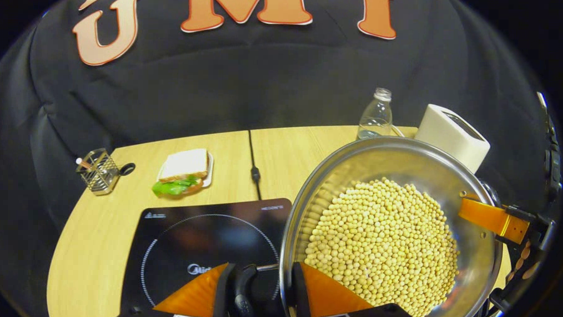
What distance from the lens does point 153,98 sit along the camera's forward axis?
52.6 centimetres

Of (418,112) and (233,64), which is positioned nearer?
(233,64)

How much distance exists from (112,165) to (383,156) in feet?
2.055

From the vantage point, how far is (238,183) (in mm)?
439

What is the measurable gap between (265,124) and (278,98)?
118 millimetres

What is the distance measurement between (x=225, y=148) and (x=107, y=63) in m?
0.521

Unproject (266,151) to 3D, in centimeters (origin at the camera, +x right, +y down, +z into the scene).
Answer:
(-4.0, -2.3, 54.5)

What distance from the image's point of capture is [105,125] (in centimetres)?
53.3

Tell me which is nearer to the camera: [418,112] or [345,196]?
[345,196]

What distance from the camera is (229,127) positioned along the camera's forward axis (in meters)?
0.670

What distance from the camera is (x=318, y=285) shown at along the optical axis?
0.098 metres

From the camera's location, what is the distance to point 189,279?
20.1cm

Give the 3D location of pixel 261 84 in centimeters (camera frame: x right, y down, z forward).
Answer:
(-5.6, -26.1, 57.9)

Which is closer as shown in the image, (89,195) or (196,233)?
(196,233)

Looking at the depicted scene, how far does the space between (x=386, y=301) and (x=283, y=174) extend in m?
0.369

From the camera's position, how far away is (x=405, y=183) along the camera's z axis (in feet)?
0.830

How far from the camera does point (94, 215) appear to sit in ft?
1.026

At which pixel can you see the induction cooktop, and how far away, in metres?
[183,244], 0.250 metres
